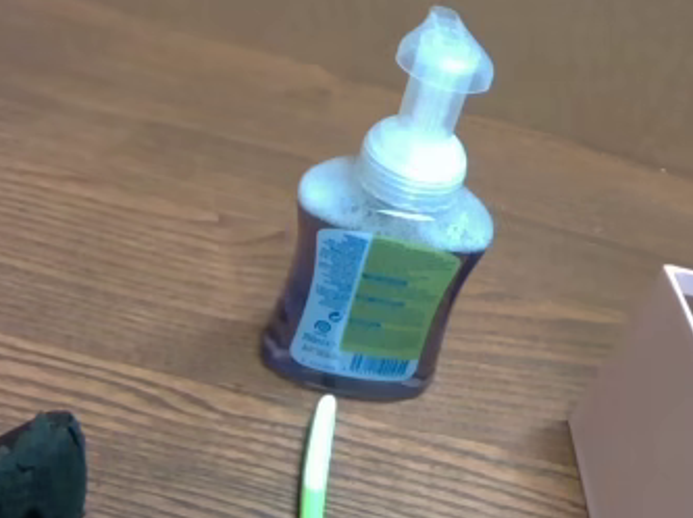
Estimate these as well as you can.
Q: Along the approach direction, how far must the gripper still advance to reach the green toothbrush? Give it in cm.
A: 14.5 cm
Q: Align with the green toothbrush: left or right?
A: left
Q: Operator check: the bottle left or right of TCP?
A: left
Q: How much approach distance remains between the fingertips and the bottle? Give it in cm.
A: 15.8 cm
